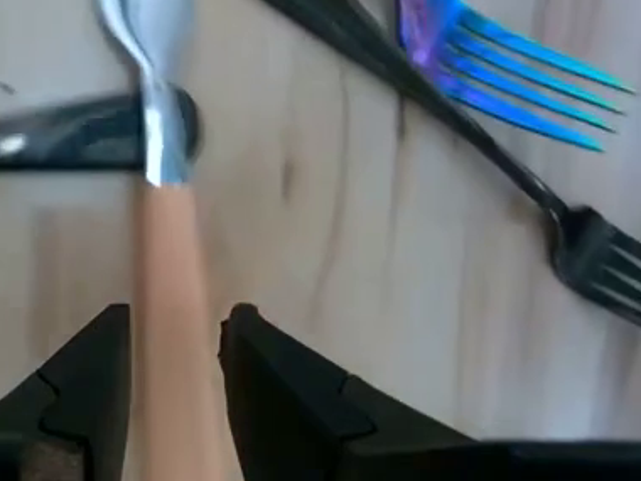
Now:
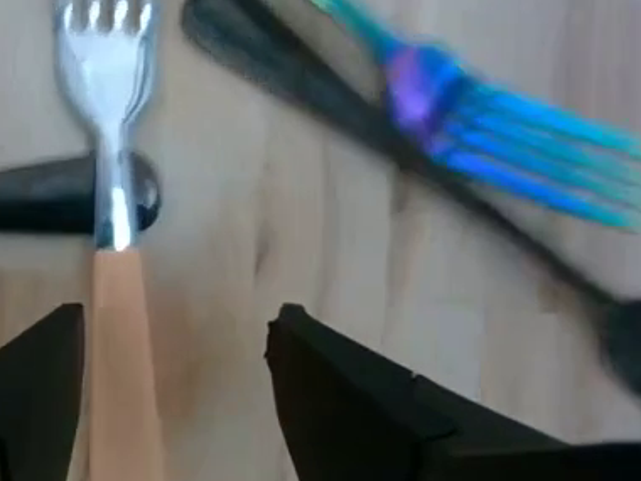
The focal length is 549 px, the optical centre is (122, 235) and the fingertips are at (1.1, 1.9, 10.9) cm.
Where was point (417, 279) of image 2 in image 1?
[414, 198]
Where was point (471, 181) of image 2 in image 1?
[459, 106]
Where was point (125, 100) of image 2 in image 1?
[166, 35]
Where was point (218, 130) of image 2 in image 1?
[250, 62]
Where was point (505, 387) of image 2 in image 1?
[476, 291]
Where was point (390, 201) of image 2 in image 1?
[395, 126]
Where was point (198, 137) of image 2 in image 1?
[233, 70]
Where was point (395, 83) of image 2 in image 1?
[405, 12]
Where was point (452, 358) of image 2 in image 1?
[438, 268]
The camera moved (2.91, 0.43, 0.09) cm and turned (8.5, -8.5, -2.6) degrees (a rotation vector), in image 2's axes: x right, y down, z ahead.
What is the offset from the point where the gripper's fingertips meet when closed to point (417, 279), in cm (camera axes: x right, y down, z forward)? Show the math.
Same point in image 1: (414, 198)
Lens distortion: small
Without the rotation = (414, 198) rotated by (-8.5, 8.5, 2.6) degrees = (529, 297)
Shift in x = 529 - 417 = 112 px
Pixels from centre = 529 - 122 = 407 px
Depth = (focal length * move right - pixels from centre * move ahead) / shift = (549 * 2.91 - 407 * 0.09) / 112 = (1597.59 - 36.63) / 112 = 1560.96 / 112 = 13.9 cm
Right of the camera = (x - centre x) * depth / focal length = (417 - 122) * 13.9 / 549 = 7.5 cm
Down from the camera = (y - centre y) * depth / focal length = (279 - 235) * 13.9 / 549 = 1.1 cm
Offset = (right, down, depth) - fingertips = (7.5, 1.1, 13.9) - (1.1, 1.9, 10.9) = (6.4, -0.8, 3.0) cm
Between the fingers? no
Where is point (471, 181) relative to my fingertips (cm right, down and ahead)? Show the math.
Same point in image 1: (459, 106)
Lens distortion: small
Without the rotation = (459, 106) rotated by (-8.5, 8.5, 2.6) degrees = (578, 199)
Shift in x = 578 - 471 = 107 px
Pixels from centre = 578 - 122 = 456 px
Depth = (focal length * move right - pixels from centre * move ahead) / shift = (549 * 2.91 - 456 * 0.09) / 107 = (1597.59 - 41.04) / 107 = 1556.55 / 107 = 14.5 cm
Right of the camera = (x - centre x) * depth / focal length = (471 - 122) * 14.5 / 549 = 9.2 cm
Down from the camera = (y - centre y) * depth / focal length = (181 - 235) * 14.5 / 549 = -1.4 cm
Offset = (right, down, depth) - fingertips = (9.2, -1.4, 14.5) - (1.1, 1.9, 10.9) = (8.1, -3.3, 3.6) cm
Between the fingers? no
